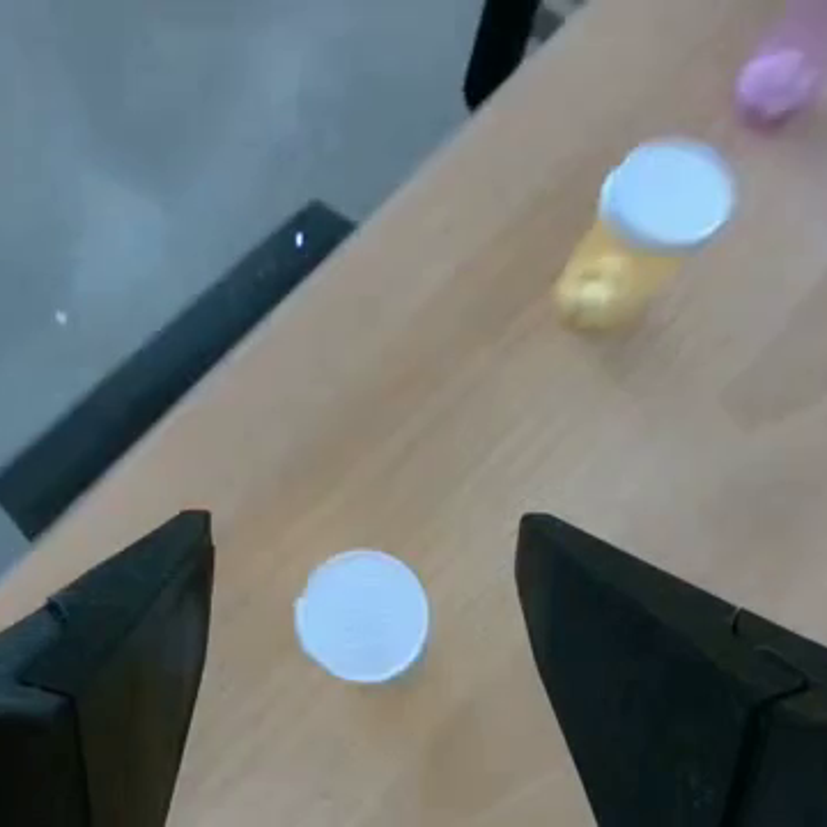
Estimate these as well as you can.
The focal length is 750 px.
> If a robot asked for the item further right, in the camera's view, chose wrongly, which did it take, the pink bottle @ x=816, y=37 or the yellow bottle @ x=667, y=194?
The yellow bottle.
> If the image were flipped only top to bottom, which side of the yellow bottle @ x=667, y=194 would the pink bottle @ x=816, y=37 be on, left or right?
Right.
